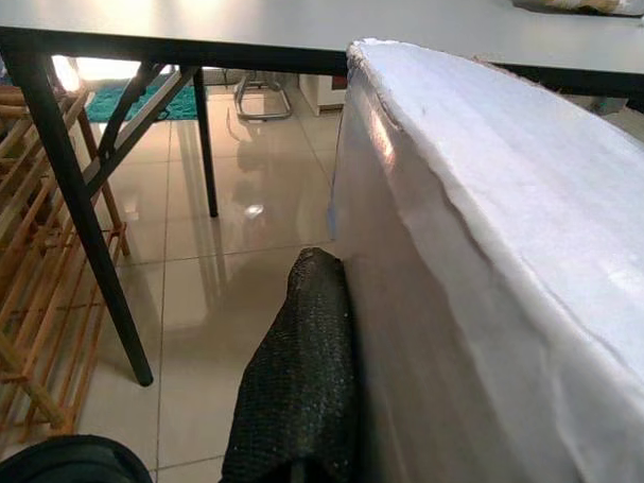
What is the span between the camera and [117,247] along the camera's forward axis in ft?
3.31

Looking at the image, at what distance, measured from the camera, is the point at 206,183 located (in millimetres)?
1132

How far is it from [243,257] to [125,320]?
402mm

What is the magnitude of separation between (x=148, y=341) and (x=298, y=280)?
3.010ft

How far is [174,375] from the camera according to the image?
0.84 metres

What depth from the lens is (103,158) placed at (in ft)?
2.04

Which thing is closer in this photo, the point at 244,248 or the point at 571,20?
the point at 571,20

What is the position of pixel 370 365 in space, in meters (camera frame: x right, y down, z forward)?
(0.007, 0.019, 0.065)

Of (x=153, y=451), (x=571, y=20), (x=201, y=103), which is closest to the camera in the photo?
(x=571, y=20)

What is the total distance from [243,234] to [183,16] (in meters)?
0.76

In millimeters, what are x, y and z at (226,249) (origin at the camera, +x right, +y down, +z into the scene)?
(-246, 22, 1098)

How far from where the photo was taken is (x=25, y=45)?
15.51 inches

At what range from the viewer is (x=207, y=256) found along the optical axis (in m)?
1.08

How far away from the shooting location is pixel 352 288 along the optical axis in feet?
0.25

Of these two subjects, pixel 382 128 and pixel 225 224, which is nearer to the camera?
pixel 382 128

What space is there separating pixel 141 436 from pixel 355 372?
2.730 ft

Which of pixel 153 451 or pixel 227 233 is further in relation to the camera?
pixel 227 233

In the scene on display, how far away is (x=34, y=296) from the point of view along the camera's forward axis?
78.8 centimetres

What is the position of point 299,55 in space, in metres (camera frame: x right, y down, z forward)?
(-0.020, -0.164, 0.374)

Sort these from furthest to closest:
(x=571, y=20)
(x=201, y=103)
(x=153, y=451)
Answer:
(x=201, y=103), (x=153, y=451), (x=571, y=20)

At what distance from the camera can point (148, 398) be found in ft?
2.65

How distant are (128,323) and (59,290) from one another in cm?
14.3

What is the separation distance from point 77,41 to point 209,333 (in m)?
0.65
